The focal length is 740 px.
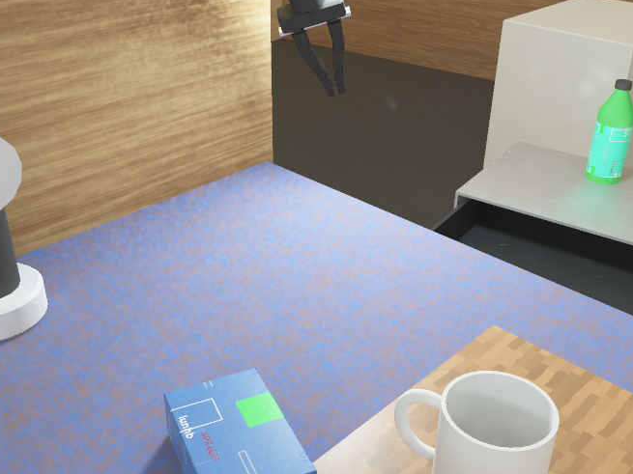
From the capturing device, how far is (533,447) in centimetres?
46.5

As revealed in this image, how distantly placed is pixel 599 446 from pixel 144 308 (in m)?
0.441

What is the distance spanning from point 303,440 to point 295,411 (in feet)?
0.111

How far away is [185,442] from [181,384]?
0.122m

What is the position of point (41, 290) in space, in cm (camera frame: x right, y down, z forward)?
(-26.9, 5.2, 71.8)

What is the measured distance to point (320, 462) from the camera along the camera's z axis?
568mm

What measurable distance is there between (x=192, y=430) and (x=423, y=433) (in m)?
0.188

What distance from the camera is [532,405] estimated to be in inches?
20.50

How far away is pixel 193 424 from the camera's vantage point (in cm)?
54.3

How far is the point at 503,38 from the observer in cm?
243.6

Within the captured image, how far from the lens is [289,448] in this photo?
1.716 ft

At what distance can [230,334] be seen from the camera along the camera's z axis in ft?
2.325

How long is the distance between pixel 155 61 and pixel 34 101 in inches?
6.12

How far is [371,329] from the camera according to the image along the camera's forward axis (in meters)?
0.718

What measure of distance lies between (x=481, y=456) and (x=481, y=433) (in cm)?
8.9

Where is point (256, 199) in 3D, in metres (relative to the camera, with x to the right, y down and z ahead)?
(-0.078, -0.049, 0.961)

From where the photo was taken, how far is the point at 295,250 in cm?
84.8

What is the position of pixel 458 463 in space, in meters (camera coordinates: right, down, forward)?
(0.094, 0.150, 0.486)
